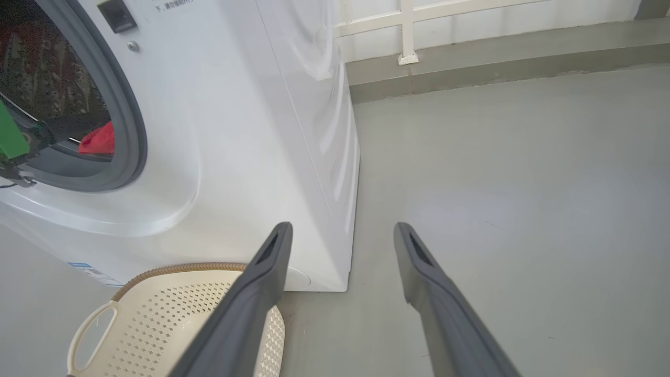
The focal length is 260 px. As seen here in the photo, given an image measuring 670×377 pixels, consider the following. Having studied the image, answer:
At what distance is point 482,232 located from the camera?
1.639ft

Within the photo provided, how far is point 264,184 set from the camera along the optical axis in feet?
0.886

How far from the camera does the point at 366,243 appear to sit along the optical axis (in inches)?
21.37

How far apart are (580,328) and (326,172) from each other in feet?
1.424

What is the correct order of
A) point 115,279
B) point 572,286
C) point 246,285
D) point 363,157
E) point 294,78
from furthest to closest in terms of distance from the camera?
1. point 363,157
2. point 115,279
3. point 572,286
4. point 294,78
5. point 246,285

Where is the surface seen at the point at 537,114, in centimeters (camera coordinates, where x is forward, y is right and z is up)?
(69.9, 56.9, 27.1)

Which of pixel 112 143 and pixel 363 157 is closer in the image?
pixel 112 143

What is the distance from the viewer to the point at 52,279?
0.691m

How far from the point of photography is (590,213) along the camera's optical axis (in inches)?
18.52

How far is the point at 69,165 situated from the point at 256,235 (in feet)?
0.910

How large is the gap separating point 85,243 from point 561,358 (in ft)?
2.494

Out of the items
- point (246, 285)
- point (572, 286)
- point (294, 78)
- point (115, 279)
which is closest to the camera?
point (246, 285)

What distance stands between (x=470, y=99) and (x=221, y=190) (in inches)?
33.69

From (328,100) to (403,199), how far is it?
0.303m

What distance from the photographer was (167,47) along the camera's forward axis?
179mm

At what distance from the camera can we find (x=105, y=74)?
212 millimetres

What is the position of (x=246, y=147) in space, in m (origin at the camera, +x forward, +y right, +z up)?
(0.237, -0.082, 0.059)

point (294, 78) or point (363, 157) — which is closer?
point (294, 78)

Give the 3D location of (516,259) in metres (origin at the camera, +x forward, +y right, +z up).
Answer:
(0.448, 0.322, -0.086)

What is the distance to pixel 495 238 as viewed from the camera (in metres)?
0.484

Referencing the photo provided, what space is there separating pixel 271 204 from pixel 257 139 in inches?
3.43

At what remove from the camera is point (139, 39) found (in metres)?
0.190

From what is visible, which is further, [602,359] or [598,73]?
[598,73]
